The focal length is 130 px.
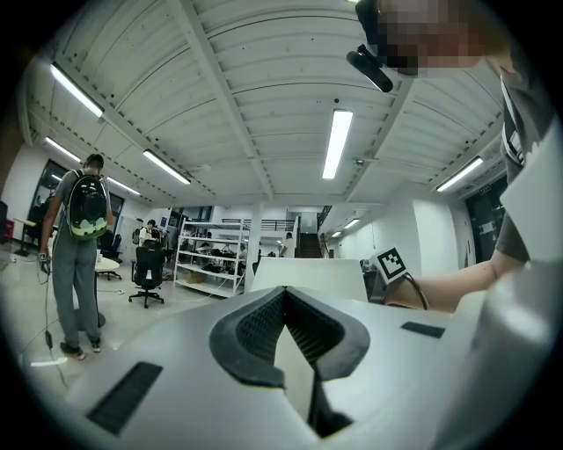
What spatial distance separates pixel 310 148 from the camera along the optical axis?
202.6 centimetres

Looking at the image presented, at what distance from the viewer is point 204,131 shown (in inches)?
67.56

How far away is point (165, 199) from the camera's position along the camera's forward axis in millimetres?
3957

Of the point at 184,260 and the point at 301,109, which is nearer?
the point at 301,109

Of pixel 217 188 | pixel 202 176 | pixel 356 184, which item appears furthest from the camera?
pixel 217 188

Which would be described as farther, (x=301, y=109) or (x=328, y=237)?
(x=328, y=237)

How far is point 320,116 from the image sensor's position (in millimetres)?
1448

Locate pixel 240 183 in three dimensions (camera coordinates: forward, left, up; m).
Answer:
(3.266, 1.058, 1.038)

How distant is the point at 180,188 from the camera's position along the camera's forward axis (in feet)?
11.136

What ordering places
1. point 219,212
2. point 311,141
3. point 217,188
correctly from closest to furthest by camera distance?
point 311,141, point 217,188, point 219,212

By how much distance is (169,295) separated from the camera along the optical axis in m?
2.238

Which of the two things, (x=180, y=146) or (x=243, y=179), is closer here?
(x=180, y=146)

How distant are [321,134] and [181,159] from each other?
284.0 cm

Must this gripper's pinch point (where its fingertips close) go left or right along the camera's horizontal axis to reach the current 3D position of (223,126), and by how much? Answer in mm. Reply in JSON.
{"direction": "left", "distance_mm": 904}

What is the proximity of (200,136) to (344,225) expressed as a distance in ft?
15.975

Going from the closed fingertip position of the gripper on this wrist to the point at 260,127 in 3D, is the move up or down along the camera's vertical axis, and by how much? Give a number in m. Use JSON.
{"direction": "up", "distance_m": 1.482}

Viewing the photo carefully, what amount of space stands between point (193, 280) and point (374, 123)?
5052mm

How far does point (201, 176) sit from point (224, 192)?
0.889 m

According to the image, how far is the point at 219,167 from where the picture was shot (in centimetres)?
265.4

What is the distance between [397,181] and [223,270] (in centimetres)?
474.5

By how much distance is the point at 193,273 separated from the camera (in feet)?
10.212

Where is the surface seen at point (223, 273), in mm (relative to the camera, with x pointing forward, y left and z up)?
(2965, 1428, -1241)

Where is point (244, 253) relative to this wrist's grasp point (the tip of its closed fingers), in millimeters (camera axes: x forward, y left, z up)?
(3307, 1007, -762)

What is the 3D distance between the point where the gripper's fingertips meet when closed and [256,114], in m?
2.102

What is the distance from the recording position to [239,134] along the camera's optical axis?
1.620m

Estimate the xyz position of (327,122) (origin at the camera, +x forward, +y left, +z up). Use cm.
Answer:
(152.1, -64.2, 140.1)

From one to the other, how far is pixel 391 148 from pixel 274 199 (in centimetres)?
291.5
